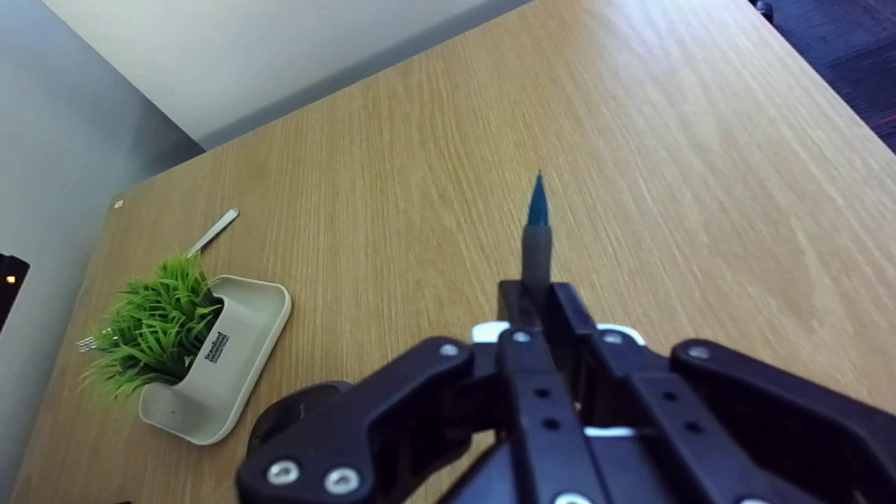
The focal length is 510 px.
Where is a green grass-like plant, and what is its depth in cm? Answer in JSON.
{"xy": [150, 337], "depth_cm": 36.8}
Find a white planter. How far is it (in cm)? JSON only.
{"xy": [194, 408], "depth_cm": 42.0}
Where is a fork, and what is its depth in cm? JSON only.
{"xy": [232, 215], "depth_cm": 54.4}
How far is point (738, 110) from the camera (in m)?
0.367
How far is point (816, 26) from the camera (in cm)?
135.3
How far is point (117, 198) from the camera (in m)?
0.687
